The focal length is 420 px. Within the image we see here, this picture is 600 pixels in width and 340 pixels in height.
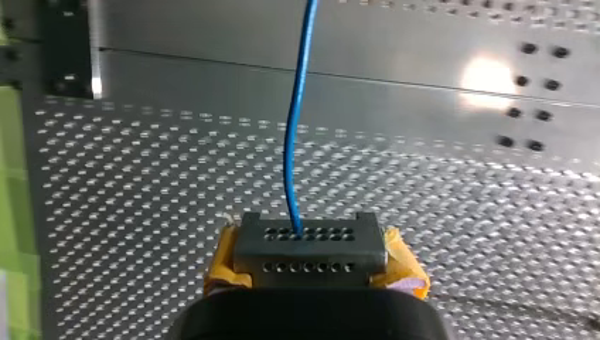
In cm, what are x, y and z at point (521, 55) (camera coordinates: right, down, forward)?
(20.8, -11.9, 40.6)

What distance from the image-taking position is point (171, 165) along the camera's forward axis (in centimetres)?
45.6

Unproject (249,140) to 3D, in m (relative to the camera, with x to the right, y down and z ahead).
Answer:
(-0.054, -0.043, 0.443)

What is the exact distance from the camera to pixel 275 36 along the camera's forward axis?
409 mm

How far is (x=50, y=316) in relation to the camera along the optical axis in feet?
1.715

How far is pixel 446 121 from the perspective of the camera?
16.84 inches

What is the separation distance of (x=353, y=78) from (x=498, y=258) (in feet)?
0.837

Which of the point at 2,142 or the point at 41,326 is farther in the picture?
the point at 41,326

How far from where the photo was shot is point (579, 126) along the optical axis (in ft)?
1.390

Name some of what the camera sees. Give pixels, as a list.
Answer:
- cable (290, 142)

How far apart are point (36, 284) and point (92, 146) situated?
193 mm

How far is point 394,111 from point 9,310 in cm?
51.7

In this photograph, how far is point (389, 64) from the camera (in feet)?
1.355

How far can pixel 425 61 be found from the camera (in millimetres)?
411

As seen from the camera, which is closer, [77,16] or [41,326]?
[77,16]

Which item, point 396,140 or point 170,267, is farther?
point 170,267

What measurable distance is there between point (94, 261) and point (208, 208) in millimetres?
154

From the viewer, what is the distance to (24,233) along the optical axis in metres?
0.488
